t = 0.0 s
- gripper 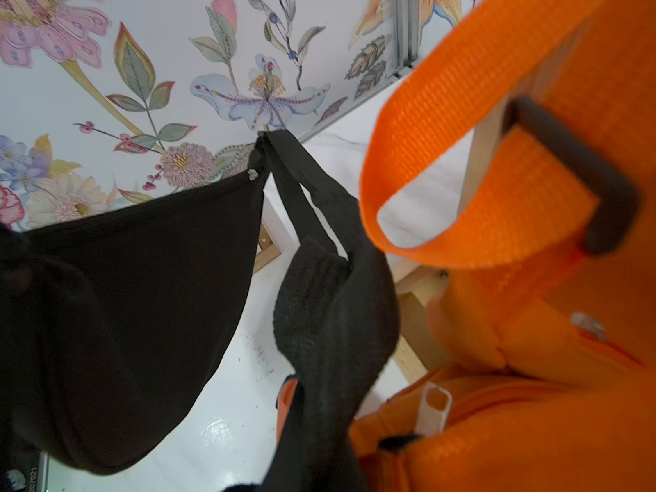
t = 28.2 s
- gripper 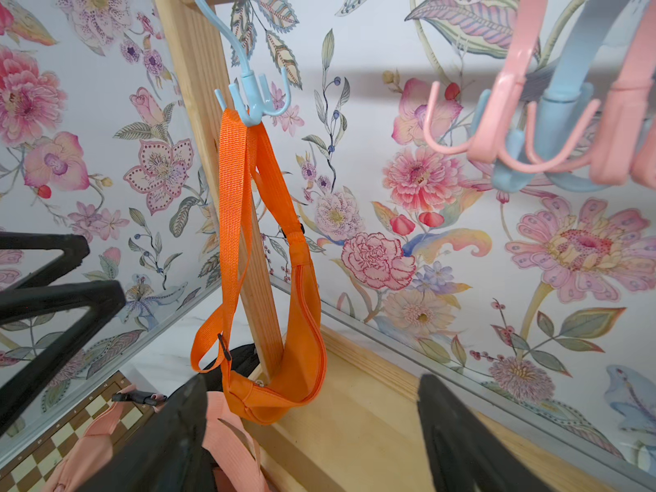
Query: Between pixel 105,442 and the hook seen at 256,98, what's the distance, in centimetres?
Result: 49.2 centimetres
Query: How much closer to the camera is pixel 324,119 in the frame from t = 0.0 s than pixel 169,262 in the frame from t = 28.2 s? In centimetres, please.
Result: 13.2 centimetres
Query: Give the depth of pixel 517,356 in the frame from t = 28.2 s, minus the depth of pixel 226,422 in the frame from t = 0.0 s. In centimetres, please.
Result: 21.1 centimetres
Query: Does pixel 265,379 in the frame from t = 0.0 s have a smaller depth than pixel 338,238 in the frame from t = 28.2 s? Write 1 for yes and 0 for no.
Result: 1
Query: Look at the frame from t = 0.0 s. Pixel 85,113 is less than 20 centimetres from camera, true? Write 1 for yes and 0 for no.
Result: 0
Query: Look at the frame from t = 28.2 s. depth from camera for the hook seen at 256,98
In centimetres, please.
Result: 22.7 centimetres
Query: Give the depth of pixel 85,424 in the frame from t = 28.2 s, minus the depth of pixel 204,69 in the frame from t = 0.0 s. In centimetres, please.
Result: 7.4 centimetres
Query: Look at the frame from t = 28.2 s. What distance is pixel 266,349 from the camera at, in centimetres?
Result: 44.7 centimetres
